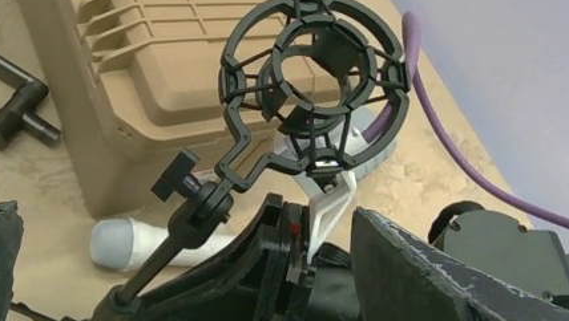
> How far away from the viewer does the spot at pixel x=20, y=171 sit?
53.0cm
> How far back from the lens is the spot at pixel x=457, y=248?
29.1cm
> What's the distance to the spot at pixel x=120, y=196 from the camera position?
51.2cm
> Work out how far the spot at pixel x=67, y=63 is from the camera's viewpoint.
51.5cm
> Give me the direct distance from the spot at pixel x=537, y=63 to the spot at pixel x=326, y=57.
70.2cm
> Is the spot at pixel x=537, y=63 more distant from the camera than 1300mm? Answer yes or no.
no
